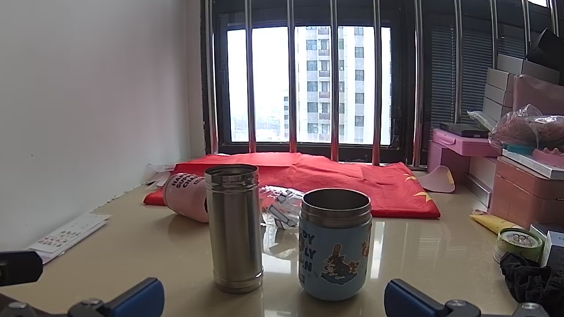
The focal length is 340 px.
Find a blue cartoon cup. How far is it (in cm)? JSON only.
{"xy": [336, 219], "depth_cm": 34.2}
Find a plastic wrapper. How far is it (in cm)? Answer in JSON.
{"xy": [525, 126], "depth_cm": 52.3}
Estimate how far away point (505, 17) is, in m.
0.806
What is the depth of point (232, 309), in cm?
37.7
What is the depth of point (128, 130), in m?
0.842
